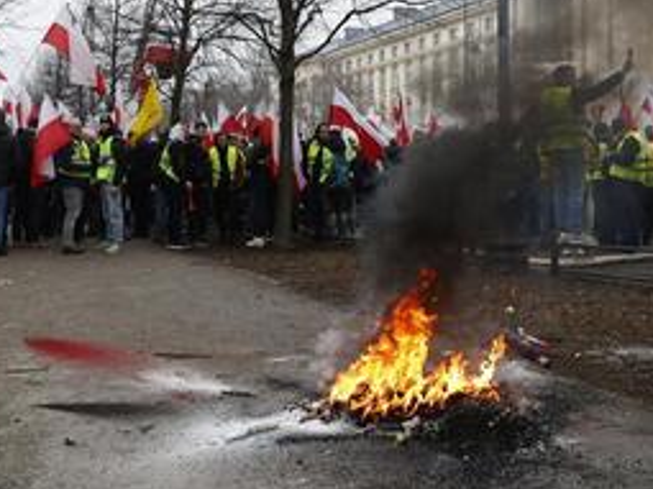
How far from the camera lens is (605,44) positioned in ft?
19.5

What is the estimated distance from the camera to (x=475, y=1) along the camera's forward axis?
10.6 m

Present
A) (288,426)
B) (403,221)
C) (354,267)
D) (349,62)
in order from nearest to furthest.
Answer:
(288,426) → (403,221) → (354,267) → (349,62)

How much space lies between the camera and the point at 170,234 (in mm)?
15162

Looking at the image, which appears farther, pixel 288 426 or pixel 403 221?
pixel 403 221

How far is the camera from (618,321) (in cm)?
756

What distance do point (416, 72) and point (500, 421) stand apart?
161 inches

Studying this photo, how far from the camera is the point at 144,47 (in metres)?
21.4

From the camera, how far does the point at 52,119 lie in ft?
42.3

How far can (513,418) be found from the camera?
455 centimetres

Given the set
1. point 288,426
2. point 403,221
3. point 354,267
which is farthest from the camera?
point 354,267

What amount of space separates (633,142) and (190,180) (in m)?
7.58

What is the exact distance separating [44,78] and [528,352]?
36.0 meters

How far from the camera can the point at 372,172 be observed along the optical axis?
1500 centimetres

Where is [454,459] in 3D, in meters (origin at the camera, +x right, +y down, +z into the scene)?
(0.63, 1.03, 4.09)

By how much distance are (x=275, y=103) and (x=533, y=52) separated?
10.1 m

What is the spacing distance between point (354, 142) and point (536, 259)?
6003 mm

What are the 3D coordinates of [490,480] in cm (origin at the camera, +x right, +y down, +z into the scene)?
(75, 105, 383)

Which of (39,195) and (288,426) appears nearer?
(288,426)

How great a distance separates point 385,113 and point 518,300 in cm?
683

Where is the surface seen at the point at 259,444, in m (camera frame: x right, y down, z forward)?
(-0.33, 0.99, 4.32)

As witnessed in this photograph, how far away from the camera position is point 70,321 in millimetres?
7728

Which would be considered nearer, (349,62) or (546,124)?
(546,124)
